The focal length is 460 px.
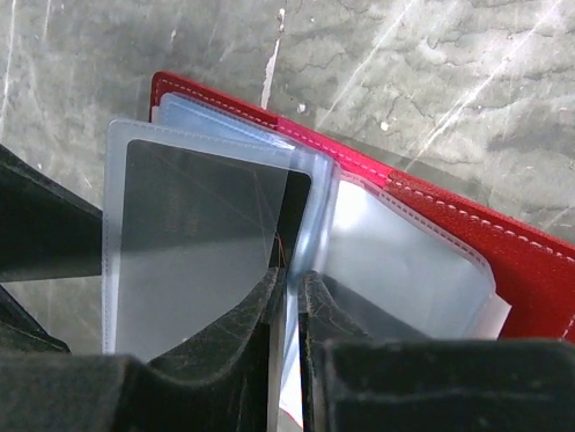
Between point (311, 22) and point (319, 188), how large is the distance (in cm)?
4.8

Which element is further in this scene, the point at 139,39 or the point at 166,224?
the point at 139,39

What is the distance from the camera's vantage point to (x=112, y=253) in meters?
0.15

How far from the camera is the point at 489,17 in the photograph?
0.10 m

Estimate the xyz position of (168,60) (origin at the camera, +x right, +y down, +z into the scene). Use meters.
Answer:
(-0.045, -0.058, 0.174)

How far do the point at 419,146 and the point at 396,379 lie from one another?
98mm

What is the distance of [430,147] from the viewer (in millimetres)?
119

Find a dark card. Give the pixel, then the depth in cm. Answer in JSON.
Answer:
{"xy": [215, 210], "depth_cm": 14.4}

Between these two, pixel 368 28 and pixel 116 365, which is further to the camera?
pixel 368 28

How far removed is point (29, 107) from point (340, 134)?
19.5 cm

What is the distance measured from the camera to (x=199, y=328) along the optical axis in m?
0.16

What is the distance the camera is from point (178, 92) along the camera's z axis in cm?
17.3

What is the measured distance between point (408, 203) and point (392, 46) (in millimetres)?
42

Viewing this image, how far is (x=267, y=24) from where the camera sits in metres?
0.14

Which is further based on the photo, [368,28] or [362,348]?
[368,28]

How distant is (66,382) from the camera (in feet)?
0.11

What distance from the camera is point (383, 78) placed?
0.12 metres

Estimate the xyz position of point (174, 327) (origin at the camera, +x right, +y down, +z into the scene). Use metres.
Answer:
(-0.040, 0.039, 0.163)
